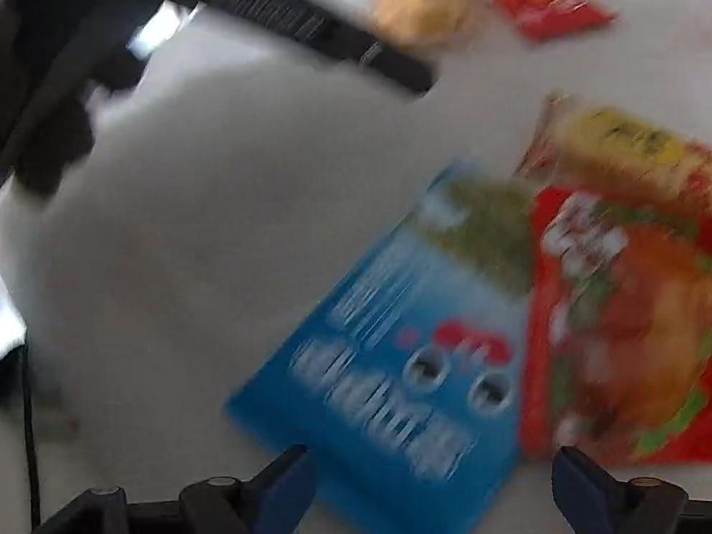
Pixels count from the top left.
Is more or less of the red chicken pouch found on the photo's left half than on its right half?
1) more 2) less
2

If the camera were centred on the red chicken pouch and should pan to centre the blue seaweed pack, which pan direction would be an error, right or left?
1) right 2) left
1

